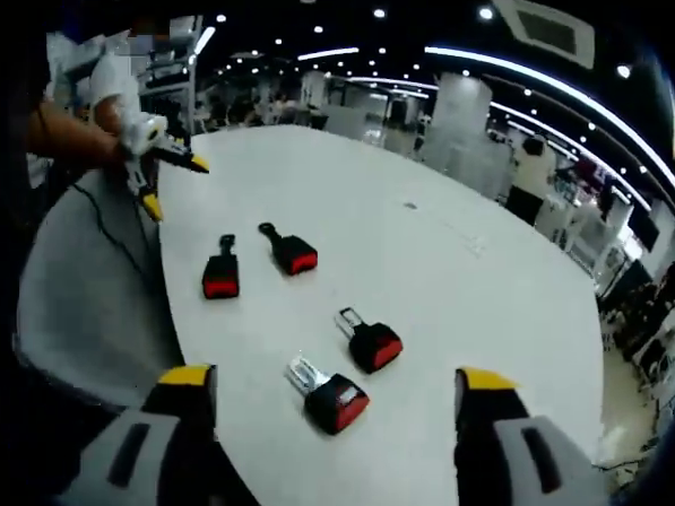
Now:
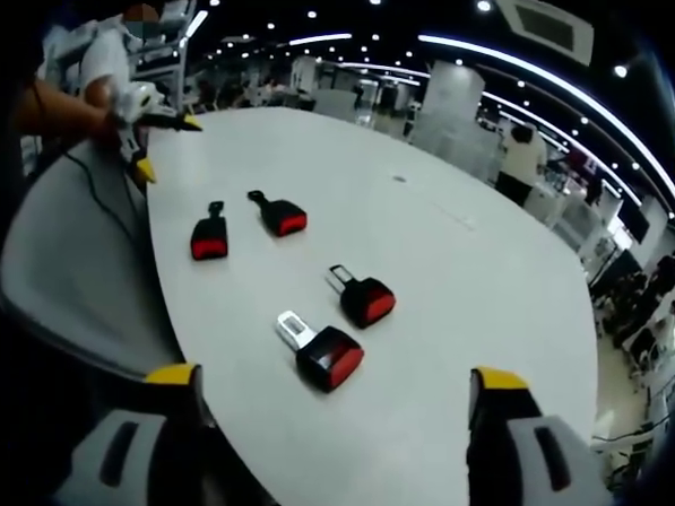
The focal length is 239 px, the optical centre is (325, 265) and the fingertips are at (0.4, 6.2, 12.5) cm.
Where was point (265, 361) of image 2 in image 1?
[275, 406]
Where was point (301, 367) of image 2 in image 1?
[309, 411]
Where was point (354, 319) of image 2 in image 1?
[361, 365]
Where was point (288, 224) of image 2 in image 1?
[299, 262]
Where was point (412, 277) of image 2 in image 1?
[420, 312]
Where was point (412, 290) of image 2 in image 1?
[419, 328]
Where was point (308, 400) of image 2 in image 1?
[314, 442]
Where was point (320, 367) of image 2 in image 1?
[328, 408]
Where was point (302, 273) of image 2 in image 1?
[312, 315]
